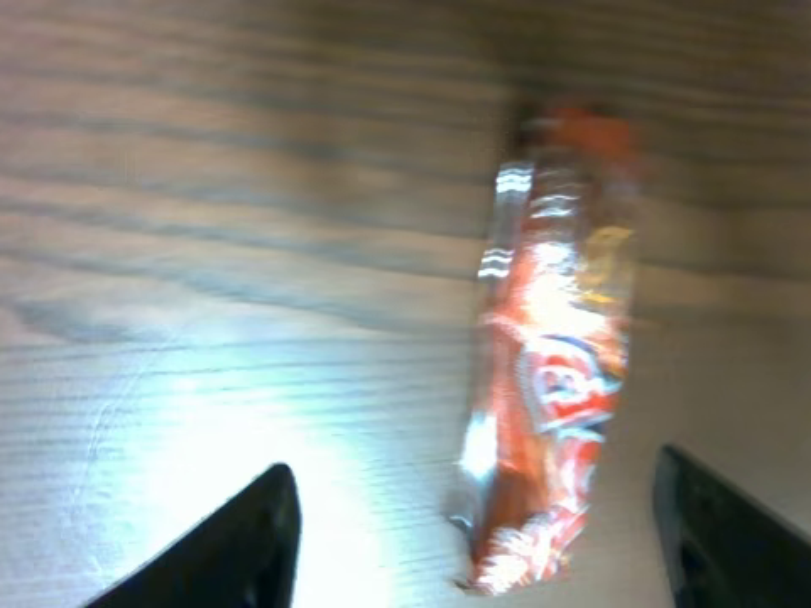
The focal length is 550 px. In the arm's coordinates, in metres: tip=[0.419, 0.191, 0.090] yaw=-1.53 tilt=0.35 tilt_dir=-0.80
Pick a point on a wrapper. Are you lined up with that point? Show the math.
Wrapper: pixel (558, 262)
Spot straight below the gripper: (388, 349)
Error right in the image ~ 0.052 m
Error up in the image ~ 0.030 m
Image right, in the arm's axes = (cos(yaw), sin(yaw)) = (cos(-1.53), sin(-1.53)) = (0.041, -0.999)
Image up, in the arm's axes = (-sin(yaw), cos(yaw)) = (0.999, 0.041)
Move = error right * image right + error up * image up = 0.052 * (0.041, -0.999) + 0.030 * (0.999, 0.041) = (0.032, -0.051) m
Target = tip + move = (0.419, 0.191) + (0.032, -0.051) = (0.451, 0.140) m
Length of the move = sqrt(0.032**2 + (-0.051)**2) = 0.060 m
Lined up (within 0.02 m)? 0.060 >= 0.02, so no
